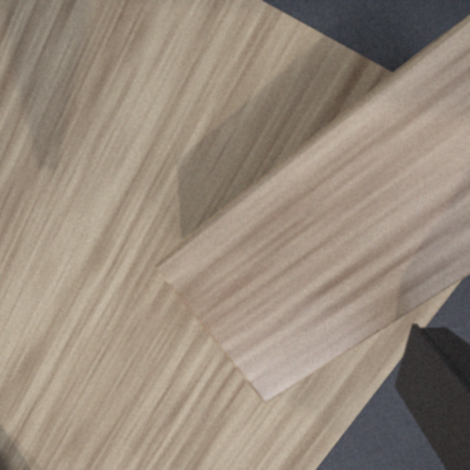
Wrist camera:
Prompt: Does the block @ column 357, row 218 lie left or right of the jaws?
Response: right

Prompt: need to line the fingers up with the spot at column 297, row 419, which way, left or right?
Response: right

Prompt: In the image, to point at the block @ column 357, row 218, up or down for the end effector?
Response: up

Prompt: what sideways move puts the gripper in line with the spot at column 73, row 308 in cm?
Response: 3.7 to the left

